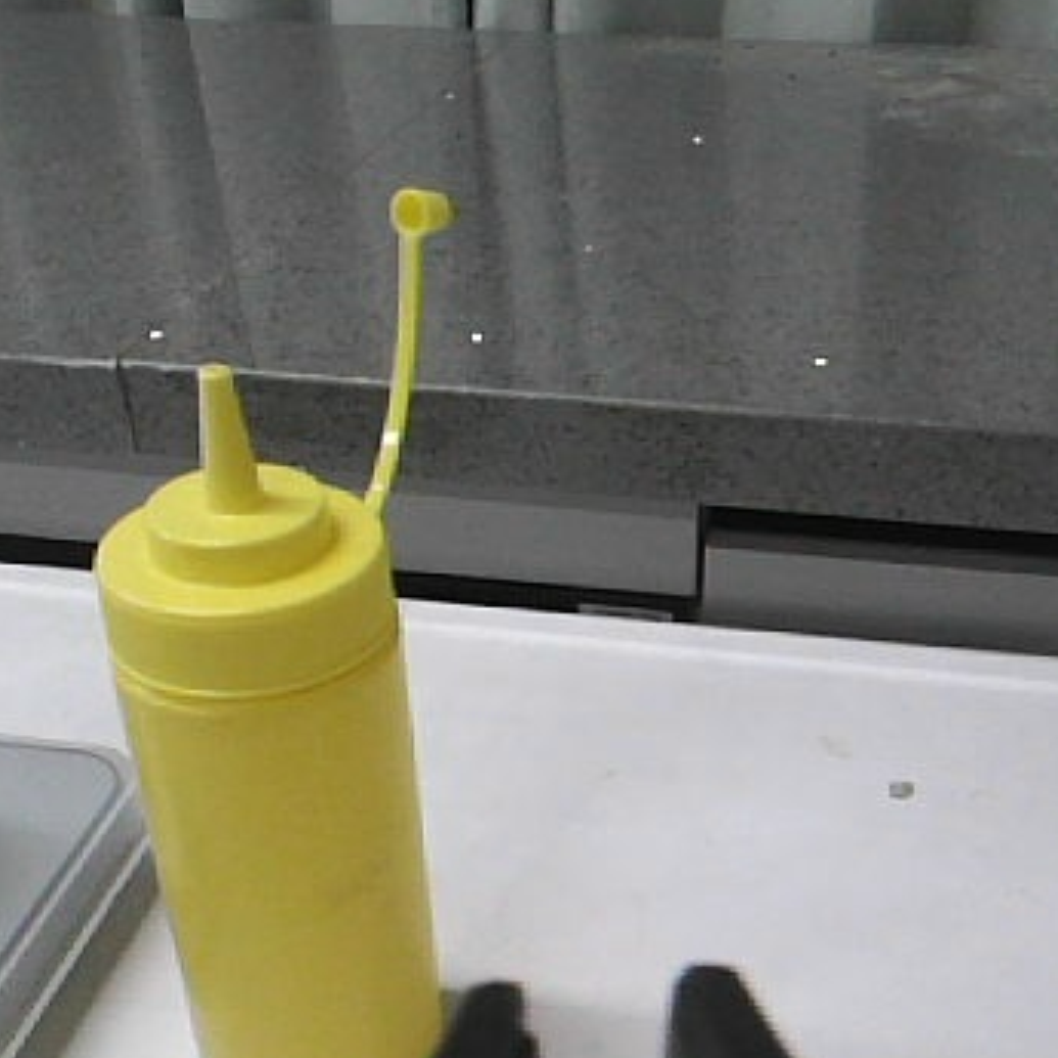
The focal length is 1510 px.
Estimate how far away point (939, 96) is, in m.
0.899
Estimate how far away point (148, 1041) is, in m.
0.418
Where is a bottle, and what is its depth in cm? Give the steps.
Pixel: (249, 596)
Opposite edges: (113, 670), (401, 673)
Size in the image = √((401 − 113)² + (673 − 670)²) = 288 px
True size ≈ 6.0 cm
Distance from the camera = focal length × true size ÷ size in the image = 1510 × 6.0 ÷ 288 = 31.5 cm
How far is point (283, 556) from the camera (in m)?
0.307
